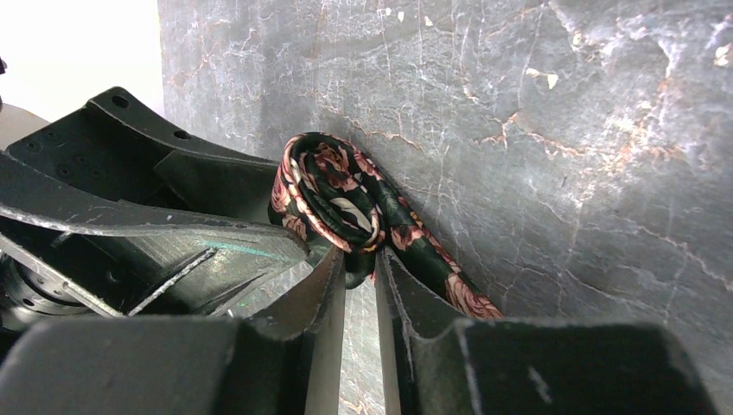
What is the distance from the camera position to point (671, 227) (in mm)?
79

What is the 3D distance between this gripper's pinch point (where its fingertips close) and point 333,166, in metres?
0.04

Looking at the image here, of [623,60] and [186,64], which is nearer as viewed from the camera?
[623,60]

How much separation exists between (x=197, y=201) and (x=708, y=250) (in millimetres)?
194

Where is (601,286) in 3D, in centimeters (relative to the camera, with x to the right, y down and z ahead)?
(5.9, 1.9, 9.2)

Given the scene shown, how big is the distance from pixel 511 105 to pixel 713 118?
4.3 centimetres

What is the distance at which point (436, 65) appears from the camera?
12.1cm

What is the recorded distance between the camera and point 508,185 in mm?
107

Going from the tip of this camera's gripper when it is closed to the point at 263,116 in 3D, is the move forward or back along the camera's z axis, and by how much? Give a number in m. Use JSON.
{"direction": "forward", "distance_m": 0.083}

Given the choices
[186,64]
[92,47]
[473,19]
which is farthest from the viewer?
[92,47]

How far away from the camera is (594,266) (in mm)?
92

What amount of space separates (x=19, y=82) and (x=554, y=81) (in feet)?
1.91

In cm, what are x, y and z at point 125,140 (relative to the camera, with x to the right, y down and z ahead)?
(-11.5, -3.3, 17.8)

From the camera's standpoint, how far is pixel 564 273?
0.10 meters

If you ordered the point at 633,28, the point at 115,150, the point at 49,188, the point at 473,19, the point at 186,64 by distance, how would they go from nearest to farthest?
the point at 633,28 < the point at 473,19 < the point at 49,188 < the point at 115,150 < the point at 186,64

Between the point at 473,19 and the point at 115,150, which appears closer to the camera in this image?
the point at 473,19

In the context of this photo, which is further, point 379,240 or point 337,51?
point 337,51

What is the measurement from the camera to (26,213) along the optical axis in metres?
0.12

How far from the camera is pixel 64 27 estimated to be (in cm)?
43.4

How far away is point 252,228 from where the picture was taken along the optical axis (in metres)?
0.14

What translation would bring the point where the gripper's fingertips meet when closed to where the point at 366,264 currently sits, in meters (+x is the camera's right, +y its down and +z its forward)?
(0.002, 0.003, -0.014)

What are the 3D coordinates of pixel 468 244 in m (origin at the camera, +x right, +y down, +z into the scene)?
(0.034, 0.012, 0.122)

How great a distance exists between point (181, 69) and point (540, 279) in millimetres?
382

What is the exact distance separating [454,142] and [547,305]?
2.20 inches

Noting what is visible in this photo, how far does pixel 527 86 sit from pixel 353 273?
83 mm

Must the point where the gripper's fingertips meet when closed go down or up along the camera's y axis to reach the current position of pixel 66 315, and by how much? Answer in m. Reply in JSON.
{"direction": "down", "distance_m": 0.037}

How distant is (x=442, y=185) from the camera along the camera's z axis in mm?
127
